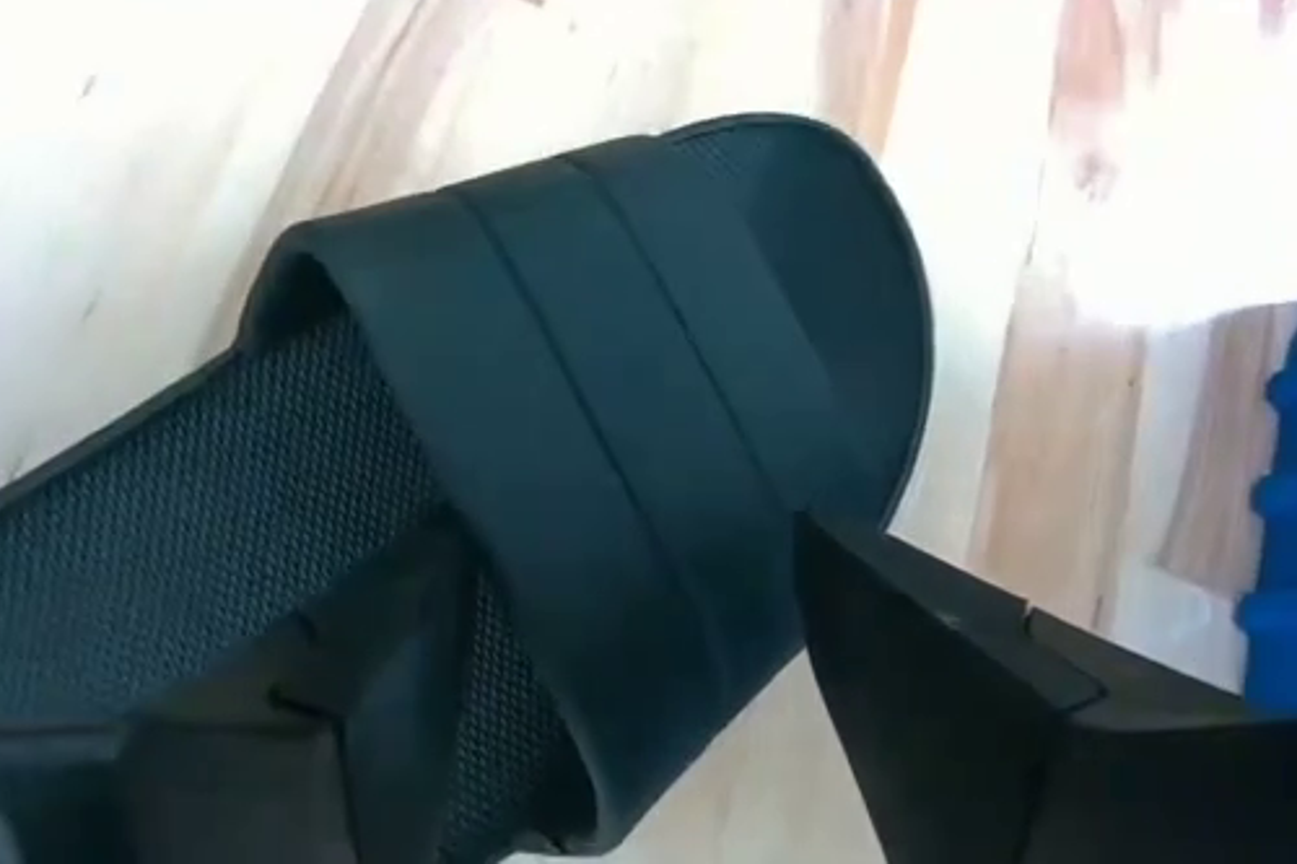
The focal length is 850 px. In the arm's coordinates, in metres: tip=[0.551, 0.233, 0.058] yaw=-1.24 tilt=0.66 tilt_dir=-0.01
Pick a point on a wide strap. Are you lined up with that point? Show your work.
Wide strap: at (527, 424)
Where the gripper would land if lowered vertically: (659, 536)
Error right in the image ≈ -0.018 m
Error up in the image ≈ 0.012 m
Image right, in the arm's axes = (cos(yaw), sin(yaw)) = (cos(-1.24), sin(-1.24)) = (0.325, -0.946)
Image up, in the arm's axes = (-sin(yaw), cos(yaw)) = (0.946, 0.325)
Move = error right × image right + error up × image up = -0.018 × (0.325, -0.946) + 0.012 × (0.946, 0.325) = (0.006, 0.021) m
Goal = tip + move = (0.551, 0.233) + (0.006, 0.021) = (0.557, 0.254) m
Length of the move = √(0.006² + 0.021²) = 0.022 m
Lined up (within 0.02 m)? 0.022 ≥ 0.02, so no
